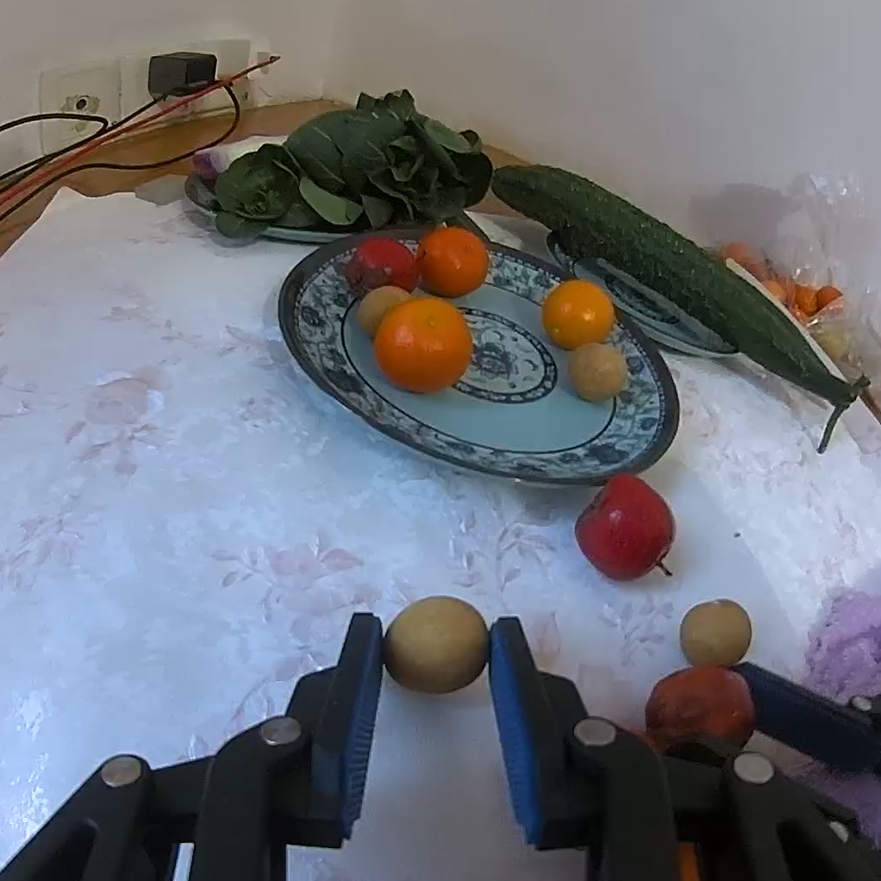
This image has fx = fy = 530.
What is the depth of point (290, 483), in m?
0.161
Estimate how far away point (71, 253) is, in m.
0.220
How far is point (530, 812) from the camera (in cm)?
6.8
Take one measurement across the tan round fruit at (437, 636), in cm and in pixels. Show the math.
True size ~ 2.3 cm
Endpoints: (432, 695), (441, 596)
Size in the image = sqrt((441 - 432)**2 + (695 - 596)**2) = 99 px
